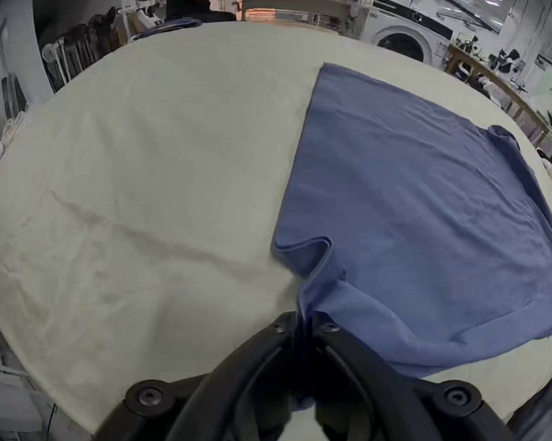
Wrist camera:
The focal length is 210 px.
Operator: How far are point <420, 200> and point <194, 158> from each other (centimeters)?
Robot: ~23 cm.
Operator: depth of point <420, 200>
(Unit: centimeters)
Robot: ~18 cm.
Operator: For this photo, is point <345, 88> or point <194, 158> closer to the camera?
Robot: Point <194, 158>.
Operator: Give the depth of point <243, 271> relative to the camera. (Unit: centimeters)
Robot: ~14 cm.
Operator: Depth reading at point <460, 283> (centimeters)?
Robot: ~15 cm.
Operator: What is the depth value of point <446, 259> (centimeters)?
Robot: ~16 cm.
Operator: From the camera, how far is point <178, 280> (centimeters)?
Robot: ~13 cm.
